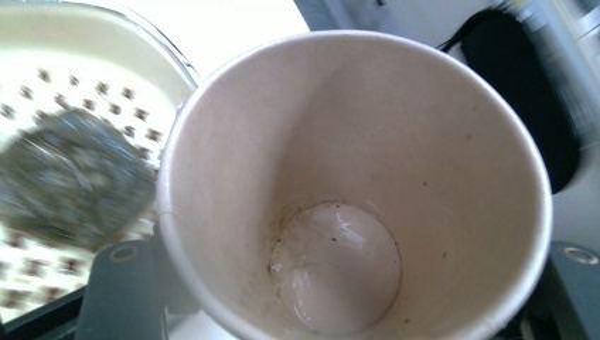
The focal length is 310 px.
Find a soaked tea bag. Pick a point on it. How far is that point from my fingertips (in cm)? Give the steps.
Where the fingertips would meet: pixel (323, 187), depth ≈ 11.2 cm
Soaked tea bag: pixel (78, 179), depth ≈ 13.5 cm
Ahead = object depth - fingertip depth = 13.5 - 11.2 = 2.3 cm
Right of the fingertips ≈ -10.6 cm
Down from the fingertips ≈ -0.2 cm
Distance = sqrt(ahead^2 + right^2 + down^2) = sqrt(2.3^2 + (-10.6)^2 + (-0.2)^2) = 10.8 cm
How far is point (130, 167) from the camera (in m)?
0.146
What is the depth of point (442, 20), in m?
1.361
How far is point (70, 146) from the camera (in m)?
0.136
